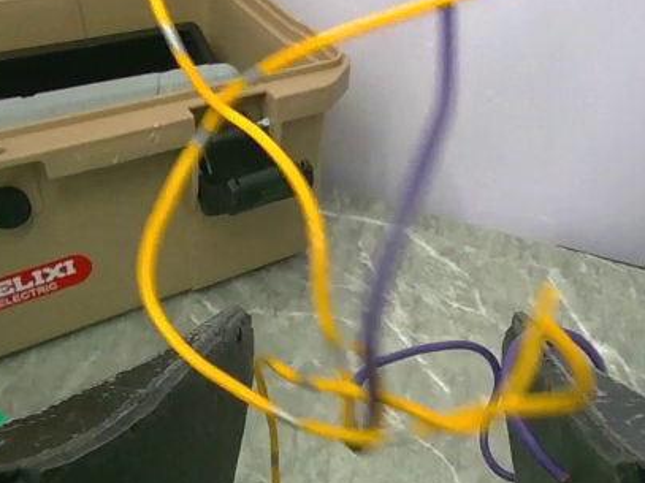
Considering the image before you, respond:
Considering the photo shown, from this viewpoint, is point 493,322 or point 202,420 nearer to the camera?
point 202,420

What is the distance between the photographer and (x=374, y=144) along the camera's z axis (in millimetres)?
660

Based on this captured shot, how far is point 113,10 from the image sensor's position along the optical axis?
1.871 feet

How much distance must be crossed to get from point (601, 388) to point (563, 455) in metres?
0.02

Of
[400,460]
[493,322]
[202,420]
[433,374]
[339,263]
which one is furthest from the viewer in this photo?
[339,263]

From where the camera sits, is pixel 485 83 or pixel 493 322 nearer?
pixel 493 322

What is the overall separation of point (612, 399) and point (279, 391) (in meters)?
0.39

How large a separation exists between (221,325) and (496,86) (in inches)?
19.51

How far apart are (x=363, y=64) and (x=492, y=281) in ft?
0.74

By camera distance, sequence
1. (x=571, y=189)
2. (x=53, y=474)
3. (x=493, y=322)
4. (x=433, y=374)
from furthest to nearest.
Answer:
(x=571, y=189) > (x=493, y=322) > (x=433, y=374) > (x=53, y=474)

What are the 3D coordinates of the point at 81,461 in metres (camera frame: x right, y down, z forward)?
(-0.024, 0.023, 0.074)

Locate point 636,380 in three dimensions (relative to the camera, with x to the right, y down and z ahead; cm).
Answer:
(22.9, 10.2, 47.5)

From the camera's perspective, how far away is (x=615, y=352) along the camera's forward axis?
49.6 centimetres

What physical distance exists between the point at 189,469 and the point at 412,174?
0.57m

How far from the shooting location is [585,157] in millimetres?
577

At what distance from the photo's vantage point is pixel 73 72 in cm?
56.2

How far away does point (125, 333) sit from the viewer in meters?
0.50

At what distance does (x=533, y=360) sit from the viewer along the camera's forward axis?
0.11 metres

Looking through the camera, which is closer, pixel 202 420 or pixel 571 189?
pixel 202 420

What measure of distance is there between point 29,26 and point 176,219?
0.21 meters

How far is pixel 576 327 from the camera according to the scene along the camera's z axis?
51.4 cm

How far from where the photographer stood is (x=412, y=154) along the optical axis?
64.9 cm

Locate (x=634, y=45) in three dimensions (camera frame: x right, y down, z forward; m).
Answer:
(0.243, -0.153, 0.507)
